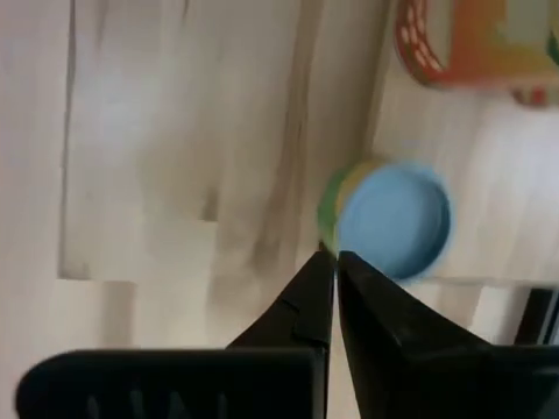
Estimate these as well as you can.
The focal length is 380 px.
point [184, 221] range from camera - 245 millimeters.
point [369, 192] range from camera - 191 millimeters.
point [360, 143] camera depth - 256 millimeters.
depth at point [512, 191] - 236 millimeters.
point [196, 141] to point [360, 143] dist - 108 millimeters.
